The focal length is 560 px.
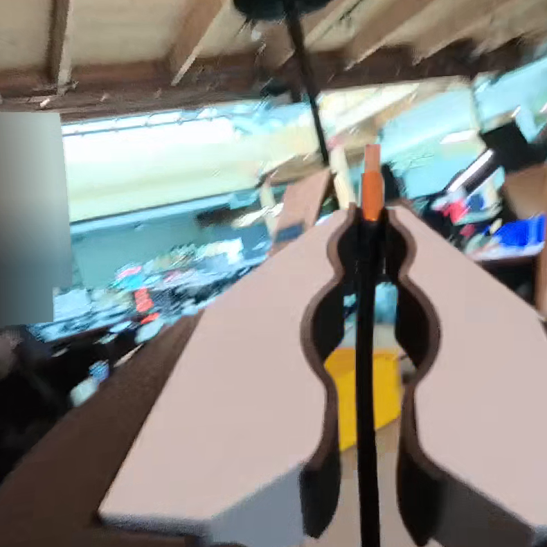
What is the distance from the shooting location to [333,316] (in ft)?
0.34

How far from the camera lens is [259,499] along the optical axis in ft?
0.22

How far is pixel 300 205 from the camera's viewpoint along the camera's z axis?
174.3cm

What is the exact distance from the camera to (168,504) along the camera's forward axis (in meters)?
0.07

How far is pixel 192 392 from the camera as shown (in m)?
0.08
